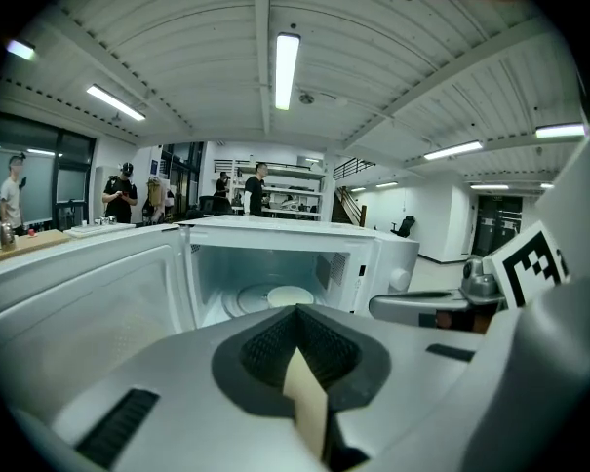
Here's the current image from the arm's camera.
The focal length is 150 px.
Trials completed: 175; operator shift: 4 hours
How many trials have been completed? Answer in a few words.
175 trials

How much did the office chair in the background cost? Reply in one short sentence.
I can't tell the chair's price from a photo.

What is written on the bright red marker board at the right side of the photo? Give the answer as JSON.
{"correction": "The marker board on the right is not red; it is white with a black square pattern, and no writing is visible on it."}

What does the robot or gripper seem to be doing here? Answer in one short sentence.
It seems to be putting something into a microwave or taking something out of it.

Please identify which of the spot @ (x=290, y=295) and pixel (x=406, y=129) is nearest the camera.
the spot @ (x=290, y=295)

